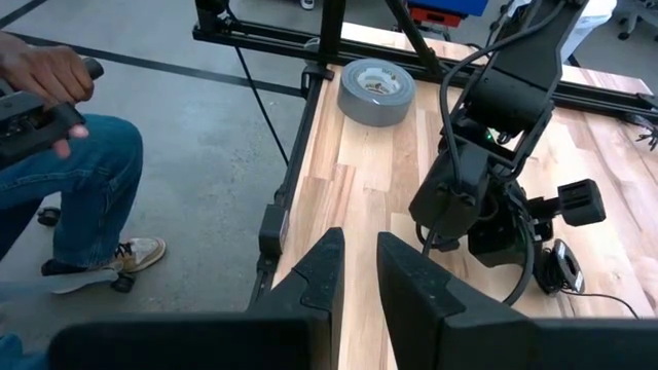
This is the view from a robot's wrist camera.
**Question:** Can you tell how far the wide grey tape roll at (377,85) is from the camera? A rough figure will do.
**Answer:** 60 centimeters

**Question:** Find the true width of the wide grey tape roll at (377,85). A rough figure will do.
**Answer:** 12 centimeters

